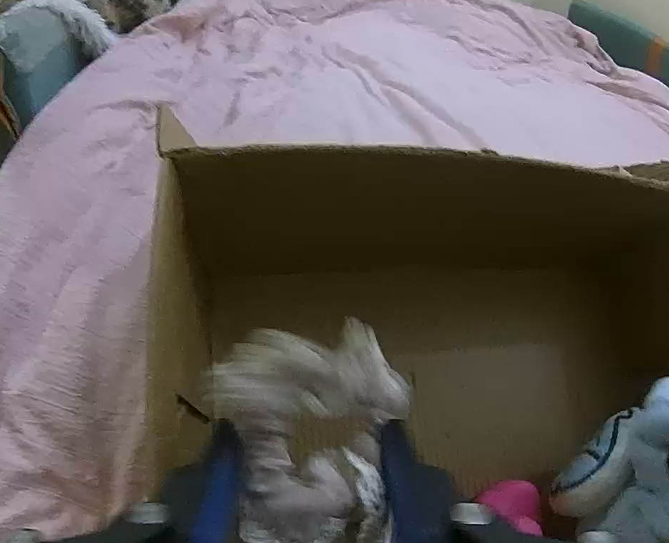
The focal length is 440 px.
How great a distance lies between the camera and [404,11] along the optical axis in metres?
1.14

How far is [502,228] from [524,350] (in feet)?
0.26

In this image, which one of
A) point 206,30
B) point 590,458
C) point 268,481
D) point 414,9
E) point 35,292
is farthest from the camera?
point 414,9

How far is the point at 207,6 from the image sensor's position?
756mm

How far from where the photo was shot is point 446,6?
1131 mm

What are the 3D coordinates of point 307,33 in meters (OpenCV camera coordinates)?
(-0.057, -0.584, 0.955)

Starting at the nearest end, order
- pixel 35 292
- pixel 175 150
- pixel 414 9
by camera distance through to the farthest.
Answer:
pixel 175 150
pixel 35 292
pixel 414 9

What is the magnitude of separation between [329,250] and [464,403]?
110mm

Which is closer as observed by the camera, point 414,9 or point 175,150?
point 175,150

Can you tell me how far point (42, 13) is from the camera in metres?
0.37

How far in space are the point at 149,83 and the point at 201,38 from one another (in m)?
0.38

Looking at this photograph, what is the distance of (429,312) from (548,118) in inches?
23.84

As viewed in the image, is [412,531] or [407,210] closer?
[412,531]

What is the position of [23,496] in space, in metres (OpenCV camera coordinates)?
(-0.177, 0.124, 0.178)

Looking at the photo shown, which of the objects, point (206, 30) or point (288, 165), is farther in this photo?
point (206, 30)

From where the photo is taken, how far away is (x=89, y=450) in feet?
0.67

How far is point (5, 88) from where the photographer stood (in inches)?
12.63

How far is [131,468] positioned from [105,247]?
0.18m

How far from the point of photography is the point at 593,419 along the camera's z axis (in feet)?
0.75

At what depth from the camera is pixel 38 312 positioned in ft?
0.84

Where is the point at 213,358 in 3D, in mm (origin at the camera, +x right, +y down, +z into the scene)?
(-63, 45, 219)

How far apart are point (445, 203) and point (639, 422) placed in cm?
13.9

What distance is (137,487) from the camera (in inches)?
7.69
